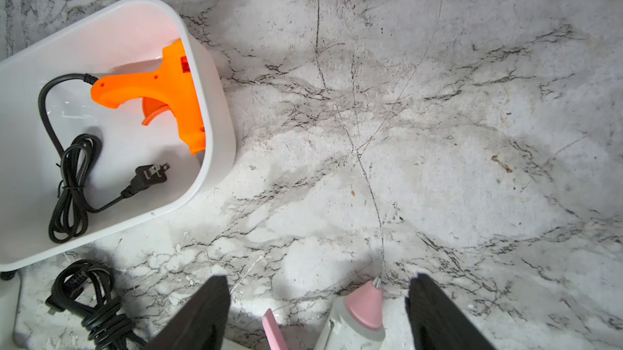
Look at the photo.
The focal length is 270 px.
**Question:** Is the fingertip distance to the pink-tipped gun at column 359, row 323 shorter than 7.5 centimeters?
**Answer:** No

